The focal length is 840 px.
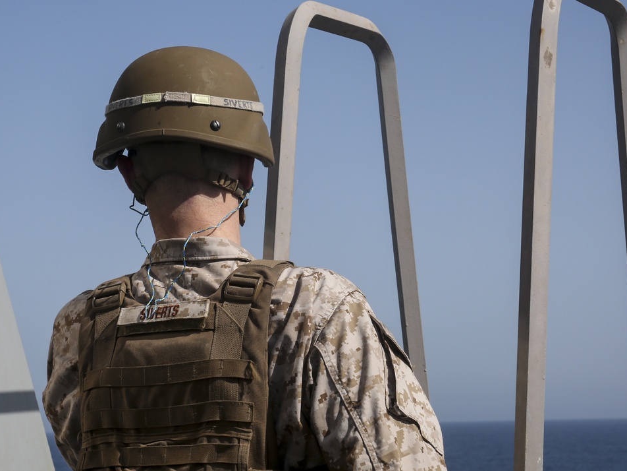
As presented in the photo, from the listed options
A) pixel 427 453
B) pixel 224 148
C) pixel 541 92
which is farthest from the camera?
pixel 541 92

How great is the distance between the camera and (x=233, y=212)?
2.65m

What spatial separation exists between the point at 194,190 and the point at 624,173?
9.68ft

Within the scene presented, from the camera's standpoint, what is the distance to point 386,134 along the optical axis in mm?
5060

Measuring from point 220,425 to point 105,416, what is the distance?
1.31 ft

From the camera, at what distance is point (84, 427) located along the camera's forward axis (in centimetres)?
254

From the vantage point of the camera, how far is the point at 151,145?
2682 mm

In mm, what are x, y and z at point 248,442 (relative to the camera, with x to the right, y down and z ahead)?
(-176, 559, 2273)

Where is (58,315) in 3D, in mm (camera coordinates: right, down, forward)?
(-868, 272, 2855)

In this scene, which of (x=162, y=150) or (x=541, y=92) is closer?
(x=162, y=150)

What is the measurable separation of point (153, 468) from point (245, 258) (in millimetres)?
679

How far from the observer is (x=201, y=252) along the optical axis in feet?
8.46

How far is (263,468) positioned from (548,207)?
222 cm

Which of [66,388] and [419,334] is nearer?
[66,388]

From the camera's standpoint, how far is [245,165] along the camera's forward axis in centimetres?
275

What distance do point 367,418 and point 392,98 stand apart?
10.4 ft

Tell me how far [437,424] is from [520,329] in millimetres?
1634

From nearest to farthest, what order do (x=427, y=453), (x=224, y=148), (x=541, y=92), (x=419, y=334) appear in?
(x=427, y=453), (x=224, y=148), (x=541, y=92), (x=419, y=334)

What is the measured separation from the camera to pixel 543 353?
384 centimetres

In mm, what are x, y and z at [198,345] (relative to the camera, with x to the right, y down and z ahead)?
(-323, 310, 2357)

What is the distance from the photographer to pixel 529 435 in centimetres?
378

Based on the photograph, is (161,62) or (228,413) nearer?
(228,413)

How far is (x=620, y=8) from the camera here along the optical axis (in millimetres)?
4688
